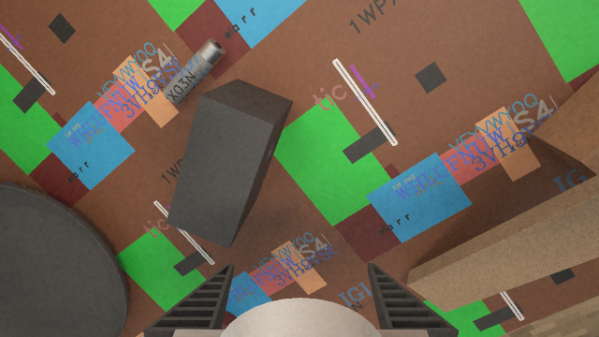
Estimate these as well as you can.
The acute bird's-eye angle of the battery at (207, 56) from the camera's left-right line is 43 deg.
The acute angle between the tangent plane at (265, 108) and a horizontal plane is 90 deg.
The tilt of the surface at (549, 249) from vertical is 68 deg.
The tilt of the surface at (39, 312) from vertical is 90 deg.
